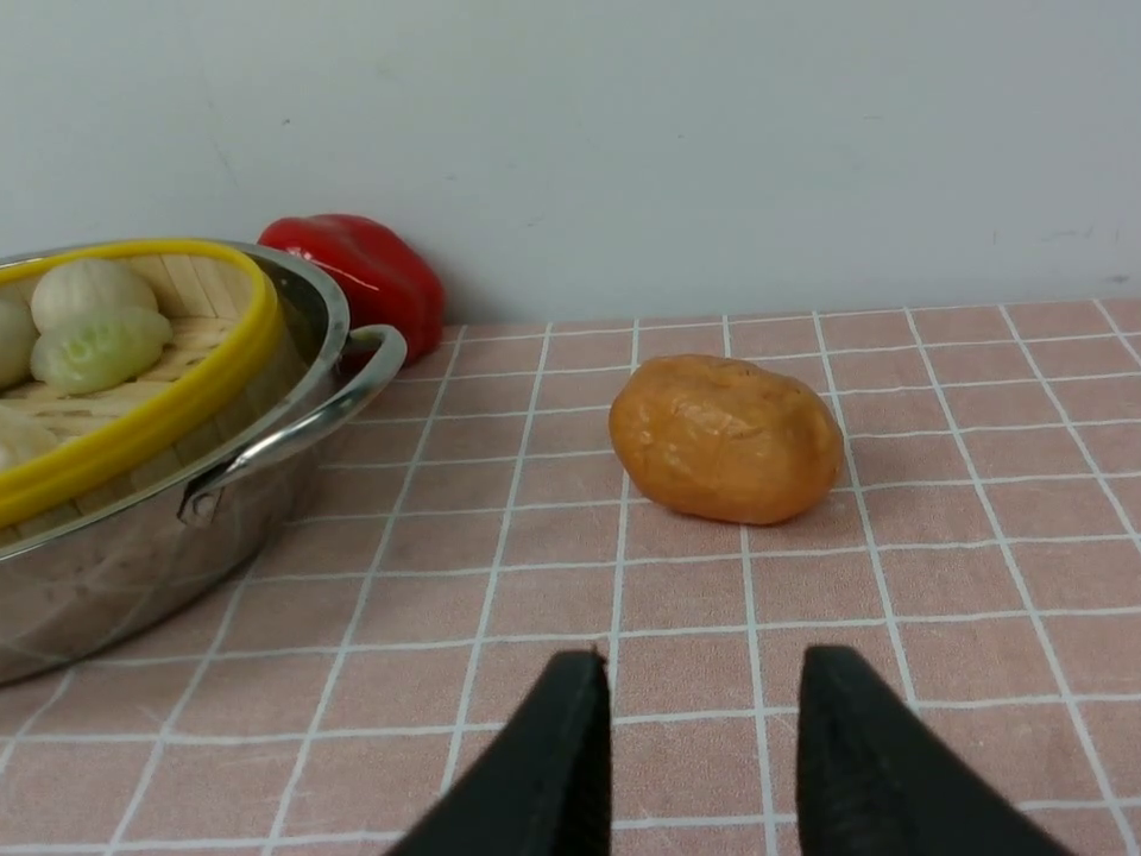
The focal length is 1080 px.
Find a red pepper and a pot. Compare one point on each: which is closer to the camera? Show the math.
Red pepper: at (385, 277), depth ≈ 52.4 cm
Pot: at (16, 610), depth ≈ 34.2 cm
Depths: 34.2 < 52.4
Closer: pot
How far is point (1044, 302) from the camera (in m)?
0.557
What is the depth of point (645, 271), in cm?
57.1
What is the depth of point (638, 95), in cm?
51.7
